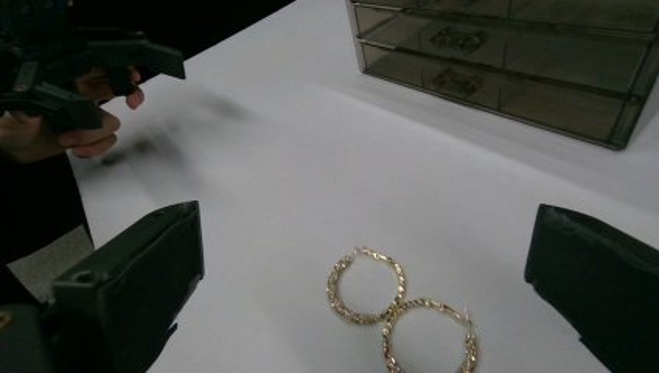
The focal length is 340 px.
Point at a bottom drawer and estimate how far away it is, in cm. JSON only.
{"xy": [594, 115], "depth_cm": 20.3}
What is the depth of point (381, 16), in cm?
28.7
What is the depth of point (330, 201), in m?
0.242
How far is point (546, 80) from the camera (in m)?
0.212
